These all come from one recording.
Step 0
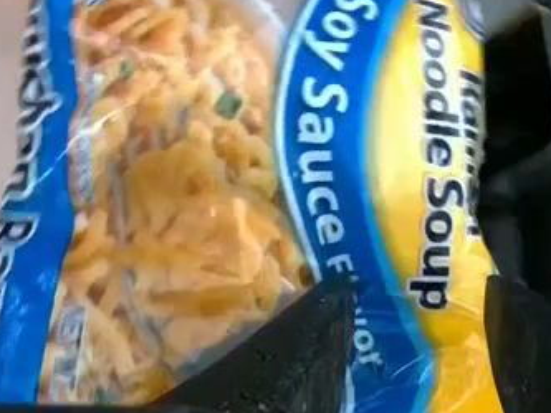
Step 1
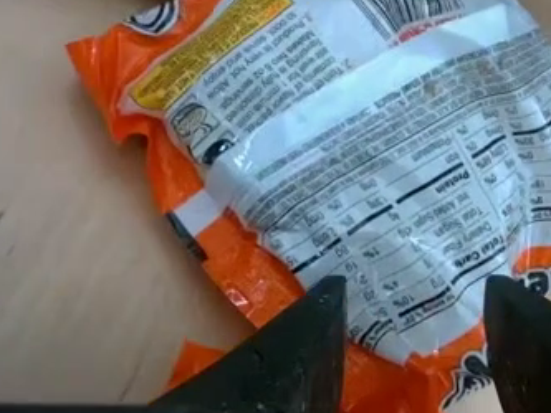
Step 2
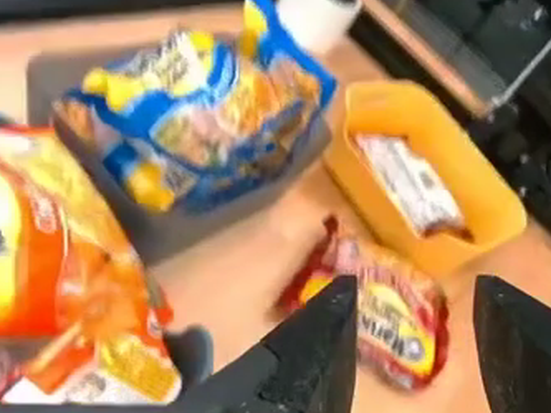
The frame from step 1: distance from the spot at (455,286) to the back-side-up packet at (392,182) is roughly 2.5 cm
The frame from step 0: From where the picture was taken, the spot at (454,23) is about 12.4 cm away.
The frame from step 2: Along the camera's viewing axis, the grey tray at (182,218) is 36.4 cm out.
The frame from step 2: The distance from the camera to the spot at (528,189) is 69.0 cm.
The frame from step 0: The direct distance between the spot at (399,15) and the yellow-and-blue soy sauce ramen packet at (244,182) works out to 5.3 cm.
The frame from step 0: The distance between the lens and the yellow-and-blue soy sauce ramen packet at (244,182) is 11.6 cm.
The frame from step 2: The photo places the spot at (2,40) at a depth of 47.5 cm.
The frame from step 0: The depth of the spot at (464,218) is 11.6 cm.
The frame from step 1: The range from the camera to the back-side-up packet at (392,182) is 10.9 cm.
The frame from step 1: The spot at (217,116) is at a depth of 11.4 cm.
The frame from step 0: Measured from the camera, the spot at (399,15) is 12.1 cm away.
